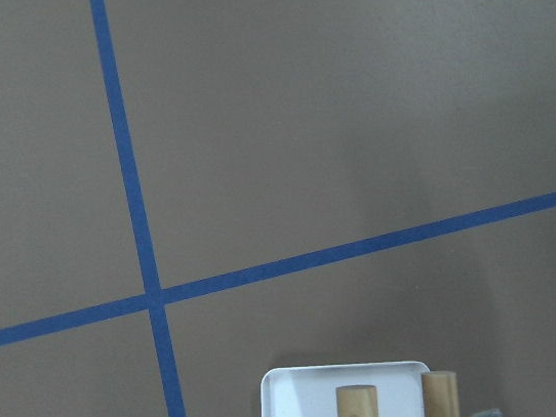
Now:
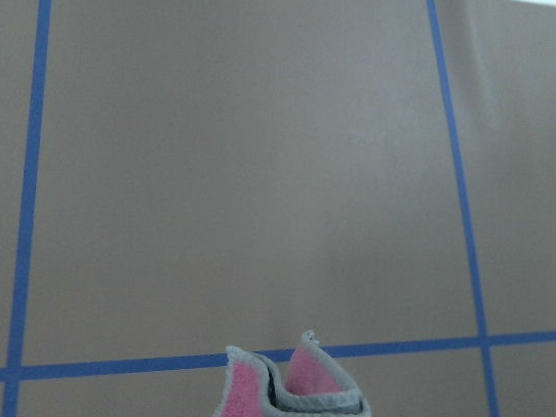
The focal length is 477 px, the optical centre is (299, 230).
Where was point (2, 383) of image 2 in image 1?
[147, 311]
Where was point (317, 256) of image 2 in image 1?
[458, 105]
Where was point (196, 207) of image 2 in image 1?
[302, 80]
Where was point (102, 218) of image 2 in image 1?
[203, 115]
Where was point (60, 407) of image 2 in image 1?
[213, 325]
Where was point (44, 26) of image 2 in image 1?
out of view
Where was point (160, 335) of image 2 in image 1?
[301, 229]
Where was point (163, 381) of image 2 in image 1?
[318, 279]
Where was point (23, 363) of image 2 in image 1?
[162, 285]
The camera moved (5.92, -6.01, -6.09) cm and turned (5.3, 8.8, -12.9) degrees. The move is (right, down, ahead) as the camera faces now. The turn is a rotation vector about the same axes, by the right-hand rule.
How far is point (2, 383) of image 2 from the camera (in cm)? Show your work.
Match in image 1: (147, 311)
Lens distortion: small
Corrected for the turn = (147, 311) rotated by (-5.3, -8.8, 12.9) degrees = (37, 316)
Disparity in y = 316 - 383 = -67 px
Pixels from centre = 316 - 230 = 86 px
Depth = (focal length * move down - pixels from centre * move ahead) / disparity = (477 * (-6.01) - 86 * (-6.09)) / (-67) = (-2866.77 - (-523.74)) / (-67) = -2343.03 / (-67) = 35.0 cm
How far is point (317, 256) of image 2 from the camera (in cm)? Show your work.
Match in image 1: (458, 105)
Lens distortion: small
Corrected for the turn = (458, 105) rotated by (-5.3, -8.8, 12.9) degrees = (396, 183)
Disparity in x = 396 - 317 = 79 px
Pixels from centre = 396 - 299 = 97 px
Depth = (focal length * move right - pixels from centre * move ahead) / disparity = (477 * 5.92 - 97 * (-6.09)) / 79 = (2823.84 - (-590.73)) / 79 = 3414.57 / 79 = 43.2 cm
